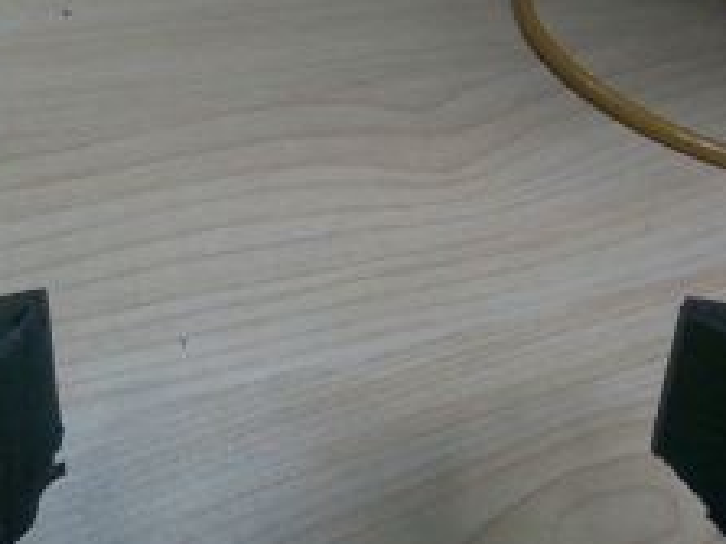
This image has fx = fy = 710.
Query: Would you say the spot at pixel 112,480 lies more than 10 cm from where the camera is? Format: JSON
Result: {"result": true}
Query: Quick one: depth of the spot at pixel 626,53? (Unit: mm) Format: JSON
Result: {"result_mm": 238}
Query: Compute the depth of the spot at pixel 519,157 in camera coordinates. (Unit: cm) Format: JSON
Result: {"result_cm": 19.9}
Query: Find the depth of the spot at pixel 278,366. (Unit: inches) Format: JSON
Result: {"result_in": 5.7}
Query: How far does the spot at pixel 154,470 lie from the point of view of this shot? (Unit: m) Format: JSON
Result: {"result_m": 0.127}
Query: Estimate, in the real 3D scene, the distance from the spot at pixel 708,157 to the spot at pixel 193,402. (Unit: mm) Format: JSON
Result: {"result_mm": 155}
